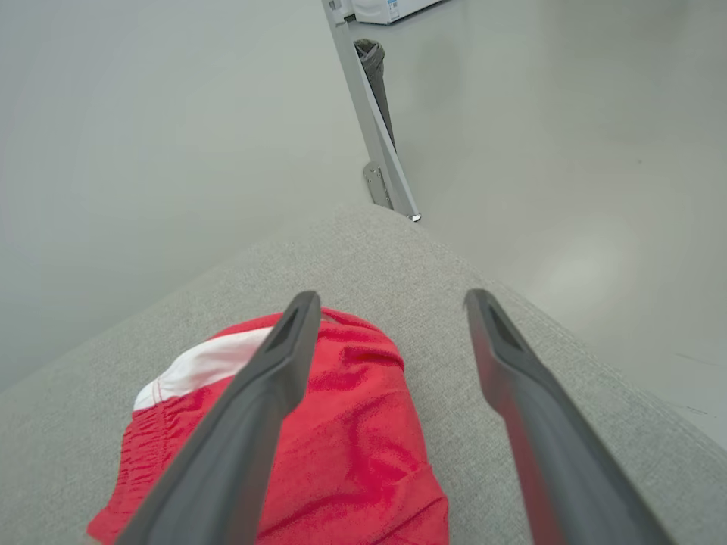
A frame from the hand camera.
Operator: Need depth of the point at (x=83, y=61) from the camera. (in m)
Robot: 0.444 meters.
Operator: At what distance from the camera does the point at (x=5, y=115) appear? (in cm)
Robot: 44.0 centimeters.
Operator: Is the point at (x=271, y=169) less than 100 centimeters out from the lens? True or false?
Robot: True.
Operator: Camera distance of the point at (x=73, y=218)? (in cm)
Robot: 53.9 centimeters.
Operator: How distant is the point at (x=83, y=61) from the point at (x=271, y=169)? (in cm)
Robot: 27.2 centimeters.
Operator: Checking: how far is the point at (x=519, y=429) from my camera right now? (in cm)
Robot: 7.1 centimeters.
